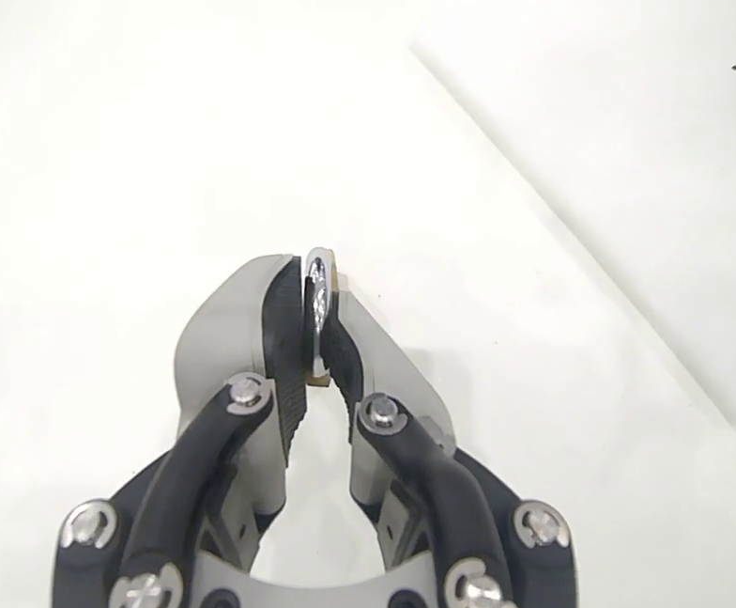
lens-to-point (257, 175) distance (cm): 18.2
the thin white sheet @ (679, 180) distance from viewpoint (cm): 18.1
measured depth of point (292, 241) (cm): 17.9
